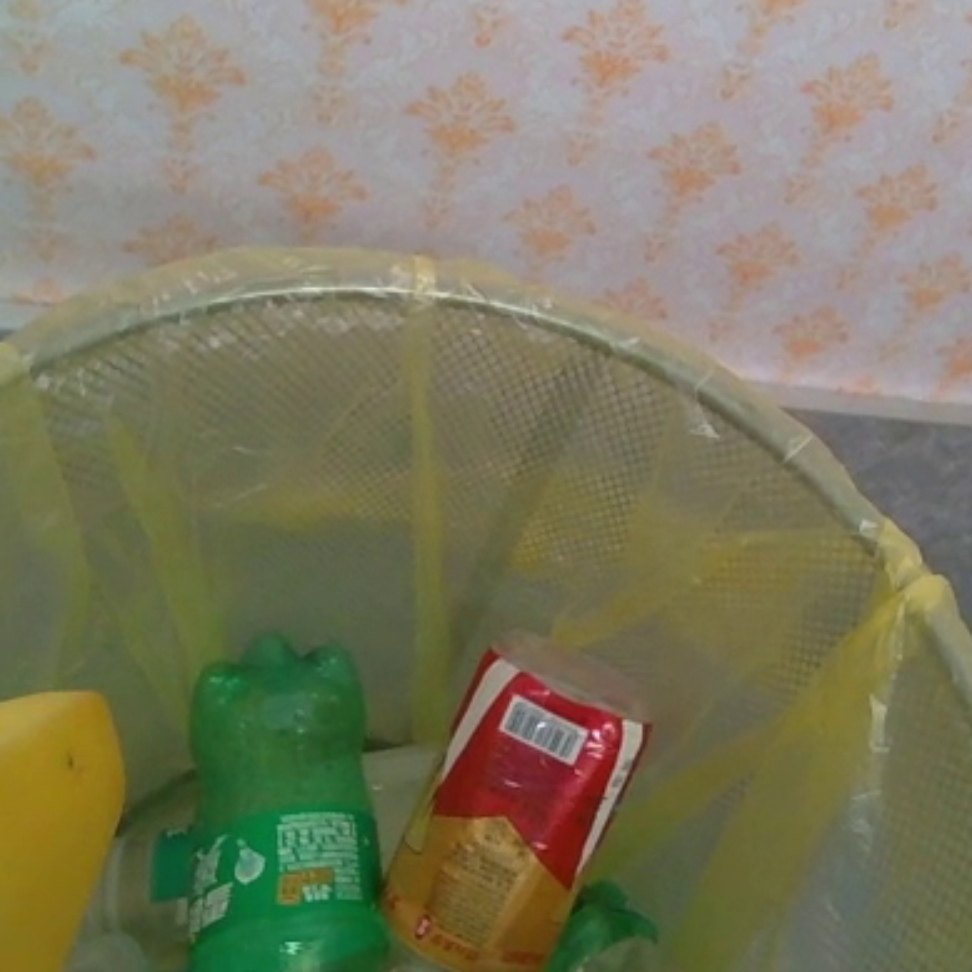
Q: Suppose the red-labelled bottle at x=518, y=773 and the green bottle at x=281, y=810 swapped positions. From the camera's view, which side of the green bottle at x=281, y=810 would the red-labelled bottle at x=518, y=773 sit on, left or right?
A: left
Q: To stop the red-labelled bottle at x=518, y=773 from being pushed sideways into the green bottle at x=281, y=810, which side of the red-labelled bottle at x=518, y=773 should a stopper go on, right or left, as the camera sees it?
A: left
